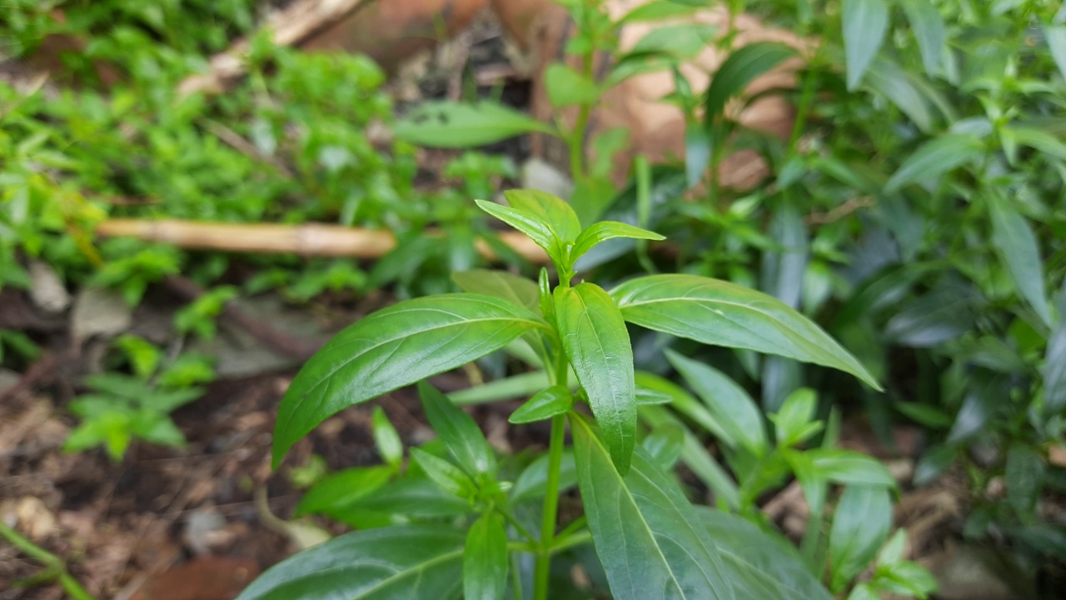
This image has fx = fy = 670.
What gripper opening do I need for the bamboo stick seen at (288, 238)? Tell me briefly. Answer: Approximately 1.8 cm.
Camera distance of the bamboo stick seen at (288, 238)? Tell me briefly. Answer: It's about 48.2 cm away.
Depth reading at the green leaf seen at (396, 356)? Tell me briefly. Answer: That's 17.4 cm.
